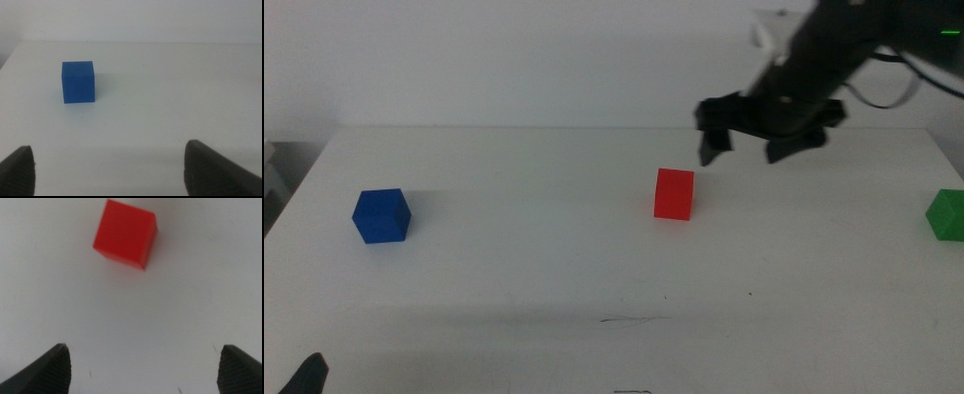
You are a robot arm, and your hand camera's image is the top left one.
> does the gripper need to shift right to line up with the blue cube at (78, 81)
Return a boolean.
false
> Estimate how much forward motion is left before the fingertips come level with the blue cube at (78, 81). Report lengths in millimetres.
About 262 mm.
